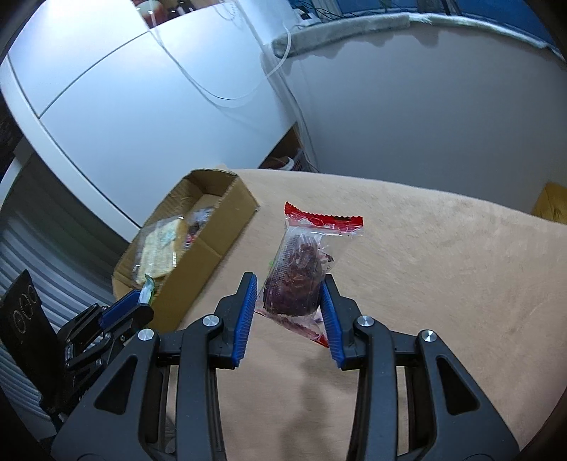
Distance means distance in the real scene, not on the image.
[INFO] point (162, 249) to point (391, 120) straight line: 670 mm
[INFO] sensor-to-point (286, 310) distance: 96 mm
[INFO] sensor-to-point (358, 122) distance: 629 mm
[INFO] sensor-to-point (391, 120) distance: 550 mm
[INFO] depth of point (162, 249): 276 mm
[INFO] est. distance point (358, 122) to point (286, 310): 693 mm
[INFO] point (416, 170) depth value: 641 mm
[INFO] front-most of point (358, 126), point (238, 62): point (238, 62)
